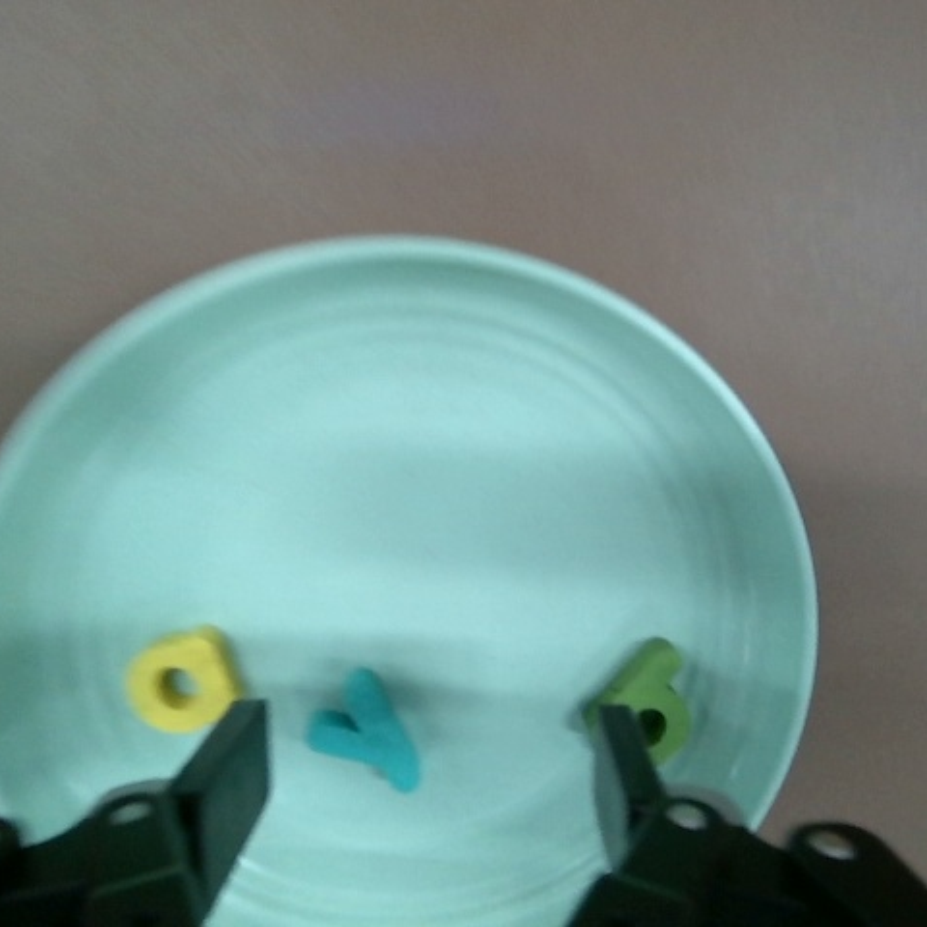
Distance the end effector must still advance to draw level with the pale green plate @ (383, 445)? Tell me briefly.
2.5 centimeters along the approach axis.

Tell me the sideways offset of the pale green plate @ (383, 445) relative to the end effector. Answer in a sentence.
It's 1.4 centimeters left.

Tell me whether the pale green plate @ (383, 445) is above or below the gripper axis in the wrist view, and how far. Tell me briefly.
6.2 centimeters up in the tool frame.

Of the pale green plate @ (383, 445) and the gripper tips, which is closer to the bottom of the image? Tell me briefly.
The gripper tips are nearer the bottom of the image than the pale green plate @ (383, 445).

